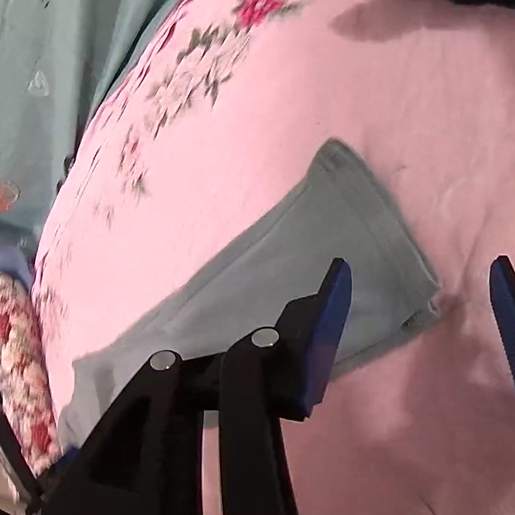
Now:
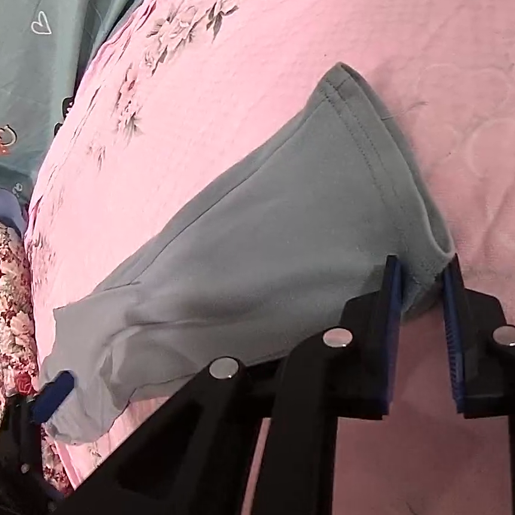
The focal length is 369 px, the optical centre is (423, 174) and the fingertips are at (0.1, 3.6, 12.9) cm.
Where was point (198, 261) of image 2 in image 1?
[221, 312]
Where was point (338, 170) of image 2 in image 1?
[339, 229]
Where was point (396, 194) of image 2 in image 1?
[391, 245]
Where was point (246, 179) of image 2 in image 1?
[260, 240]
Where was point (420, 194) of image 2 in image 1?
[411, 243]
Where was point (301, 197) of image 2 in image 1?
[310, 253]
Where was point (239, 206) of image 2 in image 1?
[254, 263]
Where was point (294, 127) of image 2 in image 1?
[297, 194]
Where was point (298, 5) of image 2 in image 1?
[288, 74]
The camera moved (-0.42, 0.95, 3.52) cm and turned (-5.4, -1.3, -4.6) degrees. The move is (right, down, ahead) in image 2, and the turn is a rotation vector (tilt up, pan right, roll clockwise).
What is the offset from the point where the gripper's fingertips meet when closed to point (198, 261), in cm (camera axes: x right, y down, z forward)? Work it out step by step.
Match in image 1: (221, 312)
Lens distortion: noticeable, but triangulation still works here
Corrected for the turn = (221, 312) rotated by (5.4, 1.3, 4.6) degrees = (229, 257)
Shift in x = 229 - 198 = 31 px
Pixels from centre = 229 - 423 = -194 px
Depth = (focal length · move right - pixels from centre · move ahead) / shift = (369 · (-0.42) - (-194) · 3.52) / 31 = (-154.98 - (-682.88)) / 31 = 527.9 / 31 = 17.0 cm
Right of the camera ≈ -12.2 cm
Down from the camera ≈ 4.7 cm
From the fingertips = (right, down, depth) - fingertips = (-12.2, 4.7, 17.0) - (0.1, 3.6, 12.9) = (-12.3, 1.1, 4.1) cm
Would the fingertips close on that exact spot? no
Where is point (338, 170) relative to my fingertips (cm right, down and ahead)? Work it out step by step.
Match in image 1: (339, 229)
Lens distortion: too large to triangulate
Depth ≈ 15.3 cm
Right of the camera = (x - centre x) · depth / focal length = (338 - 423) · 15.3 / 369 = -3.5 cm
Down from the camera = (y - centre y) · depth / focal length = (170 - 174) · 15.3 / 369 = -0.2 cm
From the fingertips = (right, down, depth) - fingertips = (-3.5, -0.2, 15.3) - (0.1, 3.6, 12.9) = (-3.6, -3.8, 2.4) cm
Would the fingertips close on that exact spot? no
